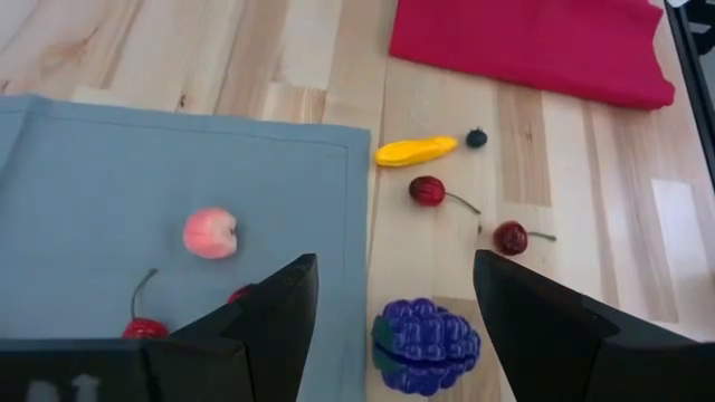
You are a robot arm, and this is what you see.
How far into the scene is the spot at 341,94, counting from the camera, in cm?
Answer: Close to 28.1 centimeters.
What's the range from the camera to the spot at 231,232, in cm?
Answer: 22.0 centimeters or so.
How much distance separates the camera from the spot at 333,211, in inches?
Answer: Roughly 9.7 inches from the viewpoint.
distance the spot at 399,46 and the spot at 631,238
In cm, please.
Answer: My estimate is 23.3 centimeters.
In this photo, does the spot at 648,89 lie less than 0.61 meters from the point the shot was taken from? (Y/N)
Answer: Y
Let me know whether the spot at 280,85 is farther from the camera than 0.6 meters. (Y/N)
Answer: N
